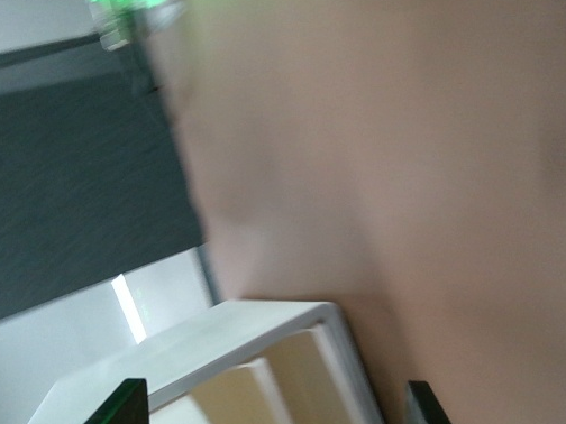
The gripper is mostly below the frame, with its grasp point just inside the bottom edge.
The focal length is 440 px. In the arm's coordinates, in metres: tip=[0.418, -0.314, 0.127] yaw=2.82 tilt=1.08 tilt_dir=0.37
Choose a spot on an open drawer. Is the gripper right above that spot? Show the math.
Open drawer: pixel (277, 415)
Going straight down, the gripper lands at: (497, 260)
Offset right in the image ≈ -0.092 m
Offset up in the image ≈ -0.195 m
Image right, in the arm's axes = (cos(yaw), sin(yaw)) = (cos(2.82), sin(2.82)) = (-0.949, 0.316)
Image up, in the arm's axes = (-sin(yaw), cos(yaw)) = (-0.316, -0.949)
Move = offset right × image right + offset up × image up = -0.092 × (-0.949, 0.316) + (-0.195) × (-0.316, -0.949) = (0.149, 0.156) m
Goal = tip + move = (0.418, -0.314) + (0.149, 0.156) = (0.567, -0.158) m
Distance to move = √(0.149² + 0.156²) = 0.216 m
Lined up (within 0.02 m)? 0.216 ≥ 0.02, so no
